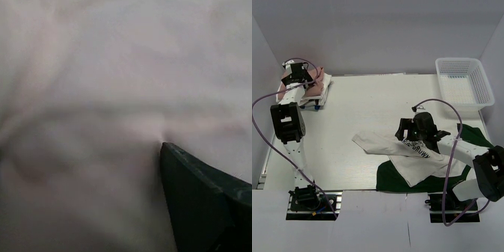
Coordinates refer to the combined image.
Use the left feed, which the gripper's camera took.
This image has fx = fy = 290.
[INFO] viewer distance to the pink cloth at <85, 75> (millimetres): 132
